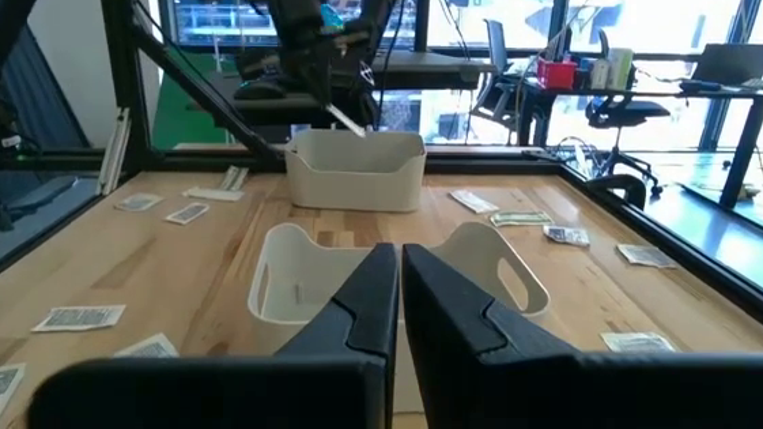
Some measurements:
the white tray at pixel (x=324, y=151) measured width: 18 centimeters.
